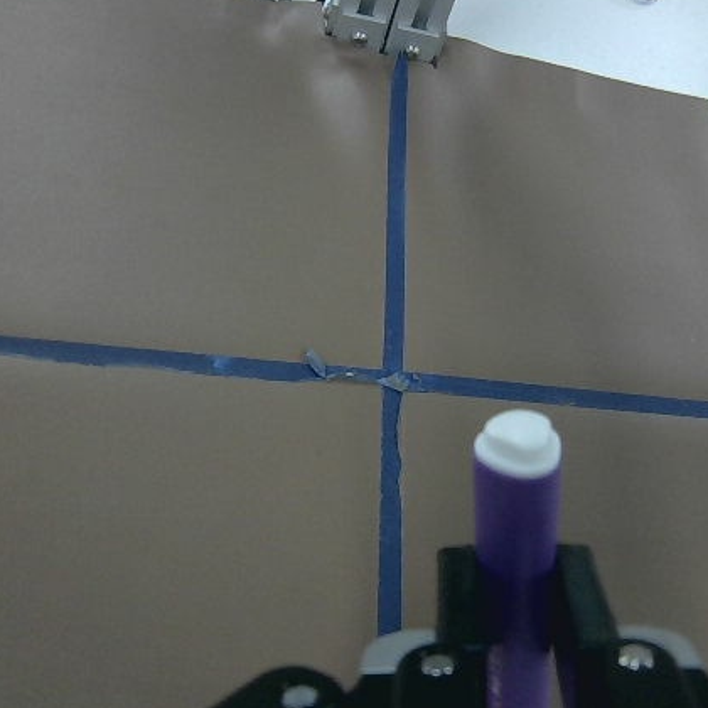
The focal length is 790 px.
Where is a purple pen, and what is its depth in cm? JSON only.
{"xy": [513, 548], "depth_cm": 14.2}
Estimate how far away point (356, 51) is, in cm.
43.9
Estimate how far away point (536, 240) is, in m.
0.42
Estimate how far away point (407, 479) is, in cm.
34.1
